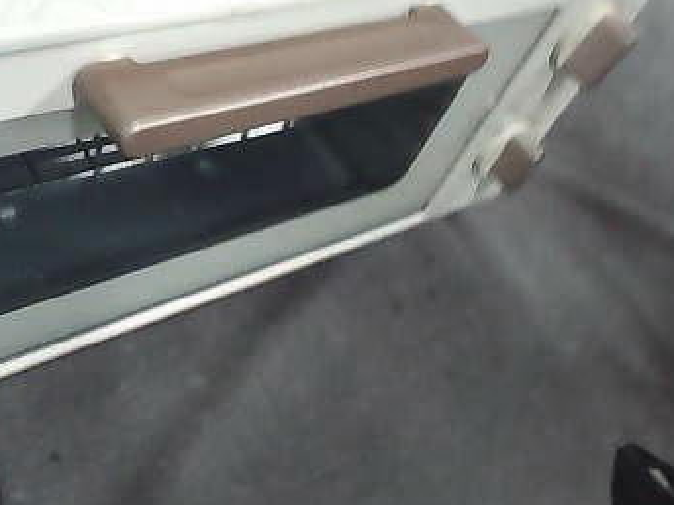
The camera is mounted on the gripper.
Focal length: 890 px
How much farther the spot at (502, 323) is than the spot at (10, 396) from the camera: 12 cm.
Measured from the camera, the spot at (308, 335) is 44 cm away.
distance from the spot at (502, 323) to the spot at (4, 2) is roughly 34 cm
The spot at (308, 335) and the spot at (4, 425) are 15 cm apart.
